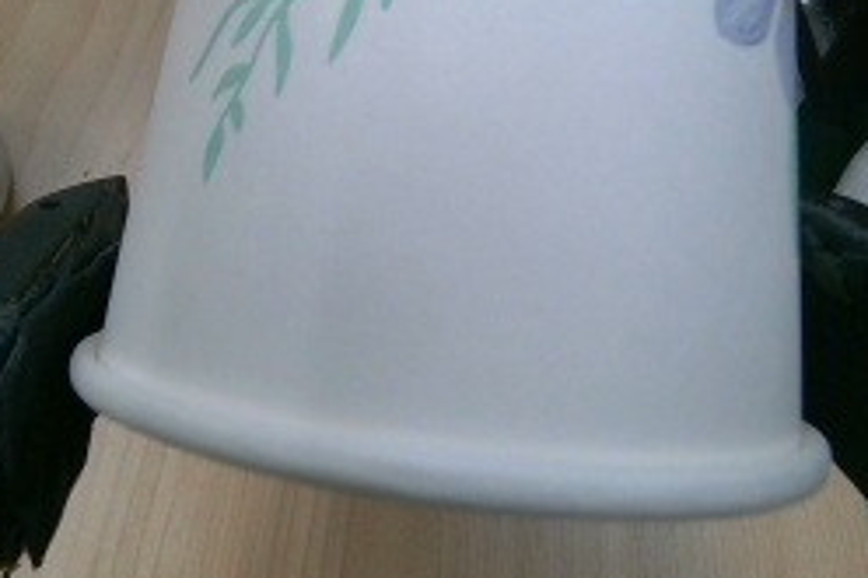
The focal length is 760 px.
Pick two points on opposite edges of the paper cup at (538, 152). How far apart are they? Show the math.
Real size ≈ 5.4 cm
Endpoints: (148, 152), (792, 152)
Size in the image = 792 - 148 = 644 px
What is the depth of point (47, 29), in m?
0.235
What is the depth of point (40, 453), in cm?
7.3
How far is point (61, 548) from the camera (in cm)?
16.4
